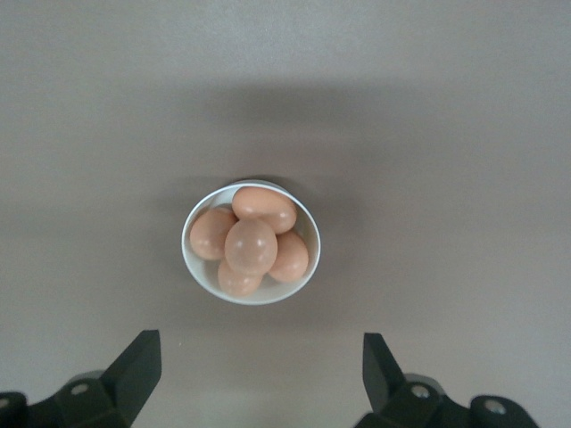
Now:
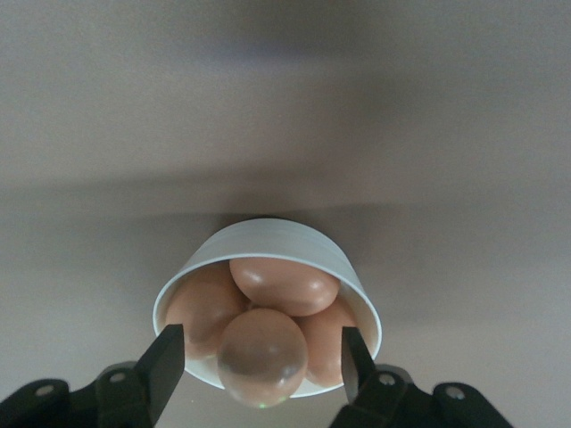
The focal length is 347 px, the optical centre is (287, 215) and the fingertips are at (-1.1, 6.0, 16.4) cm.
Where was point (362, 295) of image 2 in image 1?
[312, 221]
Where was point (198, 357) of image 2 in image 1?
[206, 257]
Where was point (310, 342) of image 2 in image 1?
[280, 254]
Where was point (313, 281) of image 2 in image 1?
[283, 209]
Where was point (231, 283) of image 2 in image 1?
[231, 217]
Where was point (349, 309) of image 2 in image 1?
[303, 240]
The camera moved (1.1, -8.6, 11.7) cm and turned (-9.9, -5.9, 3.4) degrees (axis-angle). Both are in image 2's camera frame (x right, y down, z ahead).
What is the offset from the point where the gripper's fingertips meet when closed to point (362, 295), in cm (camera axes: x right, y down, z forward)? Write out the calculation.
In image 1: (312, 221)
Lens distortion: small
Without the rotation = (312, 221) rotated by (9.9, 5.9, -3.4) degrees = (347, 158)
Parallax in y = 158 - 295 = -137 px
Pixels from centre = 158 - 215 = -57 px
Depth = (focal length * move down - pixels from centre * move ahead) / parallax = (347 * (-8.6) - (-57) * 11.7) / (-137) = (-2984.2 - (-666.9)) / (-137) = -2317.3 / (-137) = 16.9 cm
Right of the camera = (x - centre x) * depth / focal length = (362 - 287) * 16.9 / 347 = 3.7 cm
Down from the camera = (y - centre y) * depth / focal length = (295 - 215) * 16.9 / 347 = 3.9 cm
From the fingertips = (right, down, depth) - fingertips = (3.7, 3.9, 16.9) - (-1.1, 6.0, 16.4) = (4.8, -2.1, 0.5) cm
Between the fingers? no
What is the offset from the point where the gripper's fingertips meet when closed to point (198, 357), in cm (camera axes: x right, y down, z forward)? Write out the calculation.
In image 1: (206, 257)
Lens distortion: small
Without the rotation = (206, 257) rotated by (9.9, 5.9, -3.4) degrees = (244, 200)
Parallax in y = 200 - 357 = -157 px
Pixels from centre = 200 - 215 = -15 px
Depth = (focal length * move down - pixels from centre * move ahead) / parallax = (347 * (-8.6) - (-15) * 11.7) / (-157) = (-2984.2 - (-175.5)) / (-157) = -2808.7 / (-157) = 17.9 cm
Right of the camera = (x - centre x) * depth / focal length = (198 - 287) * 17.9 / 347 = -4.6 cm
Down from the camera = (y - centre y) * depth / focal length = (357 - 215) * 17.9 / 347 = 7.3 cm
From the fingertips = (right, down, depth) - fingertips = (-4.6, 7.3, 17.9) - (-1.1, 6.0, 16.4) = (-3.5, 1.3, 1.5) cm
Between the fingers? maybe
